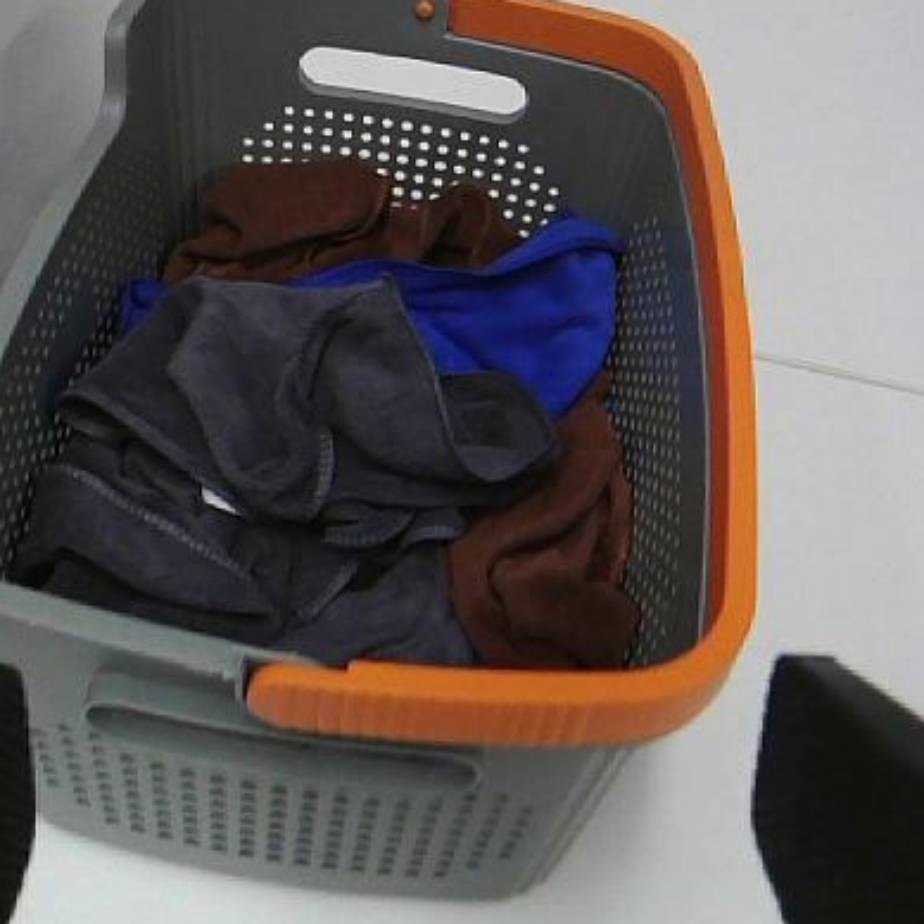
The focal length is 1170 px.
If the robot picked up the brown cloth at (549, 561), would it need to carry it left or right to reach the towel at (276, 426)?
left
The grey basket at (347, 811) is the destination. Which way should the brown cloth at (549, 561) be pushed: left or right?
left
Say whether the grey basket at (347, 811) appears up or down from the towel at (276, 426) in the image.
down
The grey basket at (347, 811) doesn't move. Which direction in the frame, up or down, does the brown cloth at (549, 561) have to travel to reach it?
down
